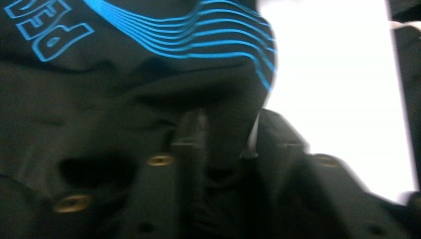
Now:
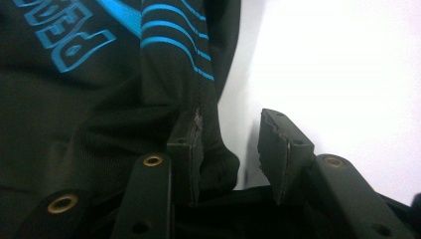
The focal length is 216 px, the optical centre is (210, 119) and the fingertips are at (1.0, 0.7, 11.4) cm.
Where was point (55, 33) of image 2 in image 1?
[35, 25]
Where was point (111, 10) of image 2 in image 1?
[91, 4]
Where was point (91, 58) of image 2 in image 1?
[71, 48]
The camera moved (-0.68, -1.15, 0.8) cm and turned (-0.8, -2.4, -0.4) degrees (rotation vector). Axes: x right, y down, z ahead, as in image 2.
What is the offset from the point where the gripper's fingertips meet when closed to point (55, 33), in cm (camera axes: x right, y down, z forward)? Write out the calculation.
Same point in image 1: (35, 25)
Lens distortion: small
Without the rotation = (35, 25) rotated by (0.8, 2.4, 0.4) degrees = (49, 23)
Shift in y = 23 - 33 = -10 px
Pixels from centre = 23 - 119 = -96 px
Depth = (focal length * move down - pixels from centre * move ahead) / shift = (216 * (-1.15) - (-96) * 0.8) / (-10) = (-248.4 - (-76.8)) / (-10) = -171.6 / (-10) = 17.2 cm
Right of the camera: about -12.5 cm
Down from the camera: about -6.9 cm
From the fingertips = (right, down, depth) - fingertips = (-12.5, -6.9, 17.2) - (1.0, 0.7, 11.4) = (-13.5, -7.6, 5.8) cm
Between the fingers? no
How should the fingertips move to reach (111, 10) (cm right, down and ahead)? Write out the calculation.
Same point in image 1: (91, 4)
Lens distortion: small
Without the rotation = (91, 4) rotated by (0.8, 2.4, 0.4) degrees = (102, 2)
Shift in x = 102 - 111 = -9 px, too small to triangulate
Estimated depth: about 16.1 cm
Right of the camera = (x - centre x) * depth / focal length = (111 - 210) * 16.1 / 216 = -7.4 cm
Down from the camera = (y - centre y) * depth / focal length = (10 - 119) * 16.1 / 216 = -8.1 cm
From the fingertips = (right, down, depth) - fingertips = (-7.4, -8.1, 16.1) - (1.0, 0.7, 11.4) = (-8.4, -8.8, 4.7) cm
Between the fingers? no
